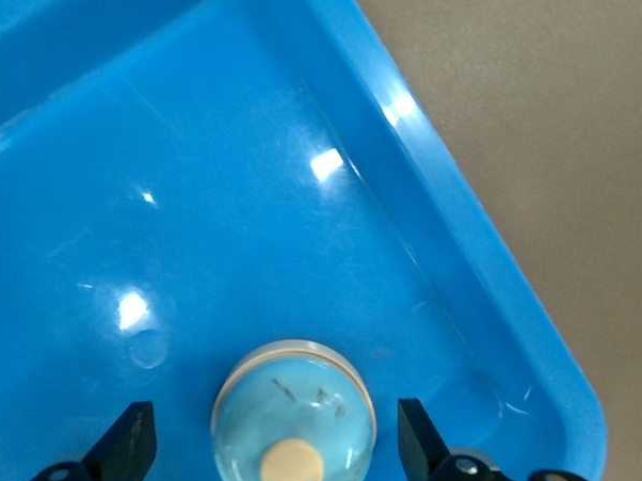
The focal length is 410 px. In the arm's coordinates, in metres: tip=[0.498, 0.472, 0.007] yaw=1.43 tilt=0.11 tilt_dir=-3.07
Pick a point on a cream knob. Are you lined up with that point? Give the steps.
Cream knob: at (292, 471)
Going straight down, the gripper lands at: (275, 407)
Offset right in the picture ≈ 0.008 m
Offset up in the picture ≈ -0.012 m
Picture right, in the arm's axes = (cos(yaw), sin(yaw)) = (cos(1.43), sin(1.43)) = (0.140, 0.990)
Picture up, in the arm's axes = (-sin(yaw), cos(yaw)) = (-0.990, 0.140)
Move = offset right × picture right + offset up × picture up = 0.008 × (0.140, 0.990) + (-0.012) × (-0.990, 0.140) = (0.013, 0.006) m
New position = tip + move = (0.498, 0.472) + (0.013, 0.006) = (0.511, 0.478) m
Length of the move = √(0.013² + 0.006²) = 0.014 m
Lined up (within 0.02 m)? 0.014 < 0.02, so yes
